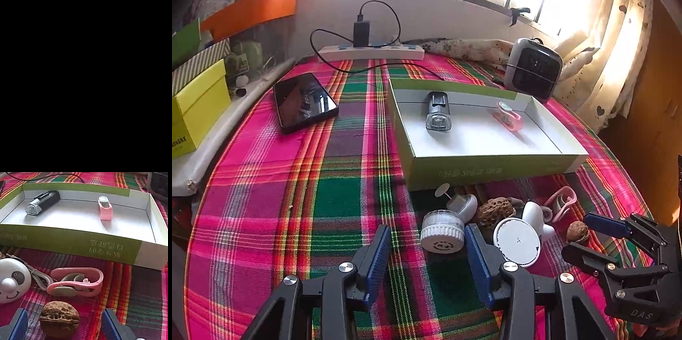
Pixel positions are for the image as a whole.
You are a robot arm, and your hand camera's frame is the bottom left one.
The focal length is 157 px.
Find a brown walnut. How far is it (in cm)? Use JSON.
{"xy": [59, 323], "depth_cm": 10.8}
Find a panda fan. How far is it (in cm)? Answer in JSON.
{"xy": [7, 282], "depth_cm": 13.2}
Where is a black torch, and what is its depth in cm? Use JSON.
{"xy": [42, 202], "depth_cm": 23.5}
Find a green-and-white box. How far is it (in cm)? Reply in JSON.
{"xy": [59, 240], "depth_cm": 16.6}
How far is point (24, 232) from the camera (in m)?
0.171
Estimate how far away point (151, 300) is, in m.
0.134
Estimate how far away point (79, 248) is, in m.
0.165
